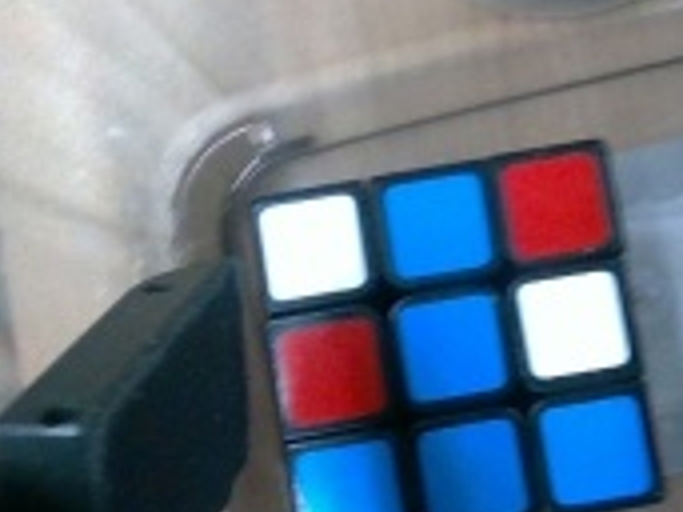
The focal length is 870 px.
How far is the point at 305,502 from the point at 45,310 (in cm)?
10.0

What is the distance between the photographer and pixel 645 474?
0.404 ft

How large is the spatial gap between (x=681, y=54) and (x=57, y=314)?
0.502 feet

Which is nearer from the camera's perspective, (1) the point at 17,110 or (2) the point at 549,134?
(2) the point at 549,134

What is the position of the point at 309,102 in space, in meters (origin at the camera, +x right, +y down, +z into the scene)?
(-0.006, -0.035, 0.202)

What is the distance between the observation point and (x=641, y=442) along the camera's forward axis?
12.4cm

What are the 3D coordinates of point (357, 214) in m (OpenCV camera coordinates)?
(0.003, -0.006, 0.136)

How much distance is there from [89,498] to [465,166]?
82 mm

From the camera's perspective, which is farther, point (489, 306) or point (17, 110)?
point (17, 110)

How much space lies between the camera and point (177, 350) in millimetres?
84

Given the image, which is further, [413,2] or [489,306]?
[413,2]

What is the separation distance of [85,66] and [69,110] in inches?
0.43

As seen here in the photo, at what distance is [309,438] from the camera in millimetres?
133

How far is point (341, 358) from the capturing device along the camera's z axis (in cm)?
13.4

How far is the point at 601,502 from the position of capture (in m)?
0.124

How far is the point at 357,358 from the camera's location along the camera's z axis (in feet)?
0.437

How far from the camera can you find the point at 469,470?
0.128 m

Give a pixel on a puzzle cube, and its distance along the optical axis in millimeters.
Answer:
(461, 346), 131 millimeters
